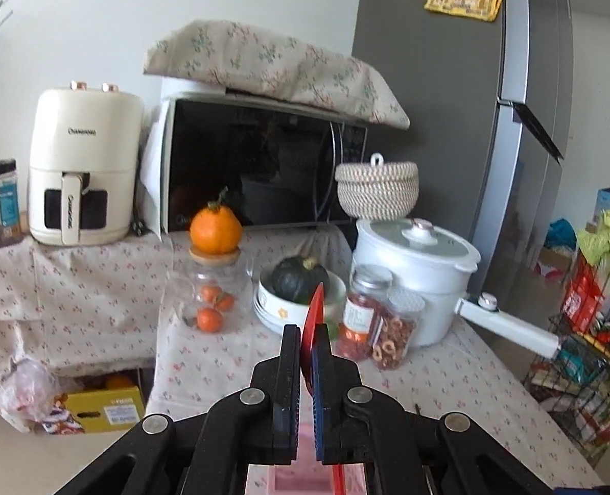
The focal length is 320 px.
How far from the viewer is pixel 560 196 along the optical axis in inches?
84.47

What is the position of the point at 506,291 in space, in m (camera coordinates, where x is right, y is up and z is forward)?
(0.705, -0.150, 0.931)

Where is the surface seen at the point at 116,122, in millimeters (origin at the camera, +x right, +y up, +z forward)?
(-338, 226, 459)

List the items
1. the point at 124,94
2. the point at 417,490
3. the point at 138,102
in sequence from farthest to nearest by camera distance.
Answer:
the point at 138,102 → the point at 124,94 → the point at 417,490

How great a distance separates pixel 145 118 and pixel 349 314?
549mm

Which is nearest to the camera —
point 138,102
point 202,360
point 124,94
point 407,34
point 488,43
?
point 202,360

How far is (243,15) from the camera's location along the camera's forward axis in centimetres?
72.4

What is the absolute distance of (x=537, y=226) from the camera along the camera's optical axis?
0.991 m

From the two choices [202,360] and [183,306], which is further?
[183,306]

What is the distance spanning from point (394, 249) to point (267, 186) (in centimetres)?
29.3

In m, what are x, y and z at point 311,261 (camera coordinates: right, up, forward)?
(0.011, -0.024, 0.526)

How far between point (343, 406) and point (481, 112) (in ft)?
2.608

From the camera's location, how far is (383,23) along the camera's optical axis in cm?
81.0

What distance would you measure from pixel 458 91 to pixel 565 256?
232.3 centimetres

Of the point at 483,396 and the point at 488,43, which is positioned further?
the point at 488,43

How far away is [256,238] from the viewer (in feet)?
2.268

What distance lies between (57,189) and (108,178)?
0.101m

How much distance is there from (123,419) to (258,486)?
461 millimetres

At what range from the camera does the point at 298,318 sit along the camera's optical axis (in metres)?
0.474

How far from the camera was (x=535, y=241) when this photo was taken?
3.409 ft

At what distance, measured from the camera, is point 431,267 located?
0.452 metres

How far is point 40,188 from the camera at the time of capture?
40.5 centimetres

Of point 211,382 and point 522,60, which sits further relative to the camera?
point 522,60
